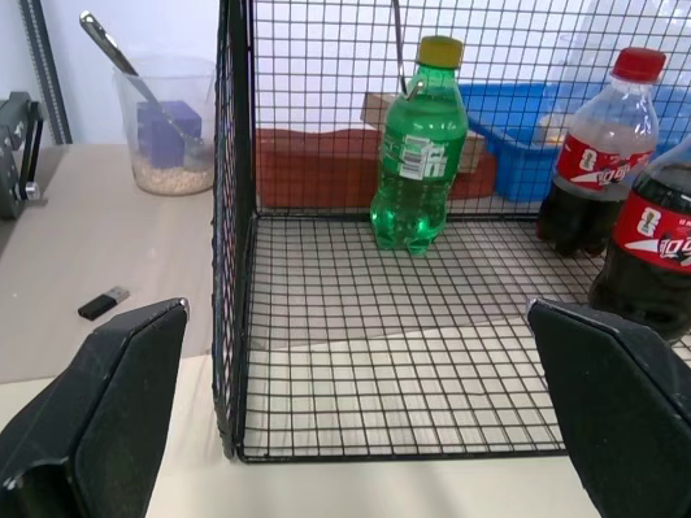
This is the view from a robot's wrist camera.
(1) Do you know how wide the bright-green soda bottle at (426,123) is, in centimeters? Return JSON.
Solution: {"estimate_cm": 5.7}
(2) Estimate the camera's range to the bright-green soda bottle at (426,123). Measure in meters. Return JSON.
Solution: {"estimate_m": 0.360}
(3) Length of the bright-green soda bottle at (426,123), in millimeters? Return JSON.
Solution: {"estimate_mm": 157}
